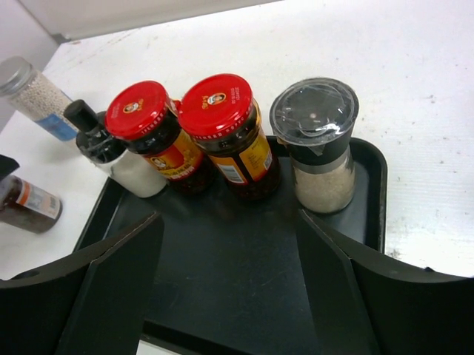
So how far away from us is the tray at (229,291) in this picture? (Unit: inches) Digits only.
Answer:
11.7
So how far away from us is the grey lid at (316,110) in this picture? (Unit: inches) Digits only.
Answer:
8.0
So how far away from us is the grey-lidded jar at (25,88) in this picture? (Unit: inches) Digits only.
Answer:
14.4
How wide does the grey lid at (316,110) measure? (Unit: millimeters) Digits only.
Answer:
61
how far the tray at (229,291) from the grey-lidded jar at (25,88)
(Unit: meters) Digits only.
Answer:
0.356
